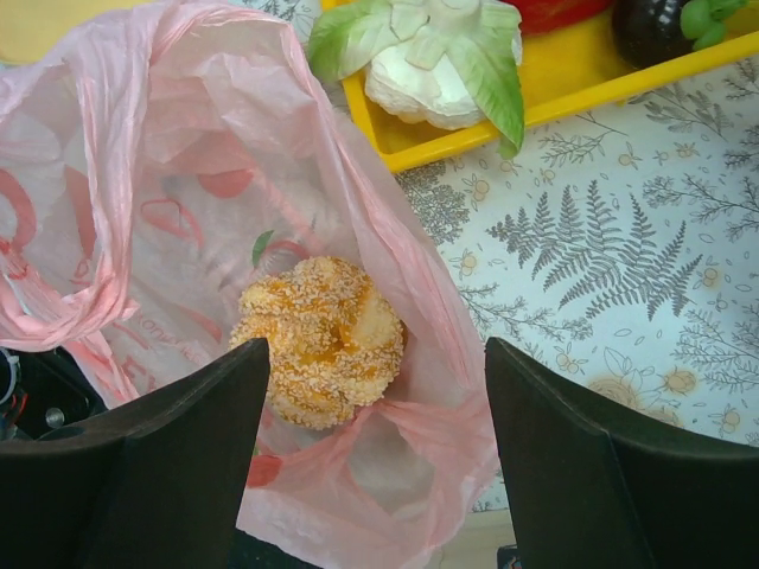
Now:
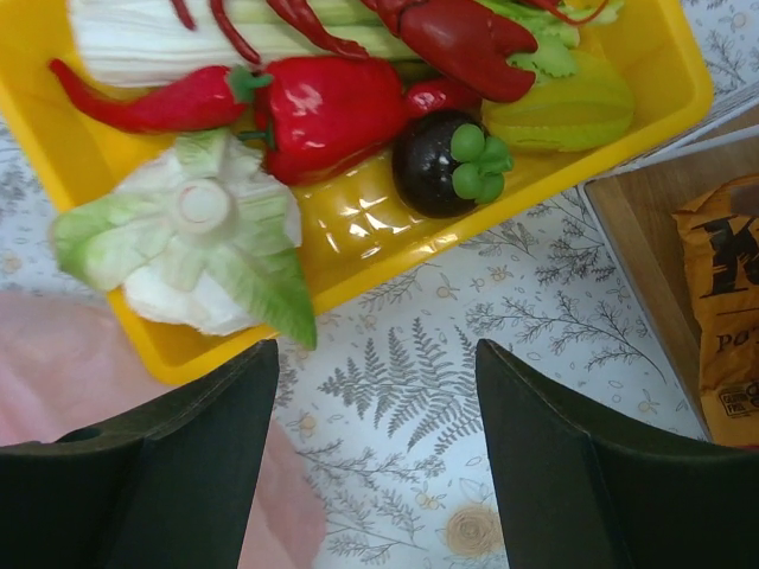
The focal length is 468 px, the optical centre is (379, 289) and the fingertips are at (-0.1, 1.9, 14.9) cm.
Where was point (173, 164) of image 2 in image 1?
out of view
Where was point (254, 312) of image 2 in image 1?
[479, 98]
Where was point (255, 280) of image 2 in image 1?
[486, 70]
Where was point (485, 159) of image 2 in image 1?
out of view
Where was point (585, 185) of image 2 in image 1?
out of view
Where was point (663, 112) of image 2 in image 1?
out of view
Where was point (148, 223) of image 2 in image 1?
[408, 8]
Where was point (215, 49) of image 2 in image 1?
out of view
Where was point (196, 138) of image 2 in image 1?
out of view
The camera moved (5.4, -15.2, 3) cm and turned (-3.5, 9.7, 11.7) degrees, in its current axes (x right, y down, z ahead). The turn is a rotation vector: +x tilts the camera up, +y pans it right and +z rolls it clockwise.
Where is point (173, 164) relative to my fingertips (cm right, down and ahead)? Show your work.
In image 1: out of view, so can't triangulate
Depth ≈ 26.4 cm
Right of the camera ≈ -11.8 cm
Down from the camera ≈ -7.2 cm
From the fingertips = (right, down, depth) − fingertips = (-11.8, -7.2, 26.4) − (-0.1, 1.9, 14.9) = (-11.7, -9.1, 11.5) cm
Is that point where the fingertips would close? no
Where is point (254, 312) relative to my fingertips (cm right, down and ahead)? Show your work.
In image 1: (479, 98)
Lens distortion: small
With the camera's turn undone = (479, 98) rotated by (3.5, -9.7, -11.7) degrees = (357, 58)
Disparity in y = 58 − 312 = -254 px
Pixels from centre = 58 − 289 = -231 px
Depth = (focal length × move down − pixels from centre × move ahead) / disparity = (468 × (-15.2) − (-231) × 3) / (-254) = (-7113.6 − (-693)) / (-254) = -6420.6 / (-254) = 25.3 cm
Right of the camera = (x − centre x) × depth / focal length = (254 − 379) × 25.3 / 468 = -6.8 cm
Down from the camera = (y − centre y) × depth / focal length = (312 − 289) × 25.3 / 468 = 1.2 cm
From the fingertips = (right, down, depth) − fingertips = (-6.8, 1.2, 25.3) − (-0.1, 1.9, 14.9) = (-6.7, -0.7, 10.4) cm
Is that point where the fingertips would close? no
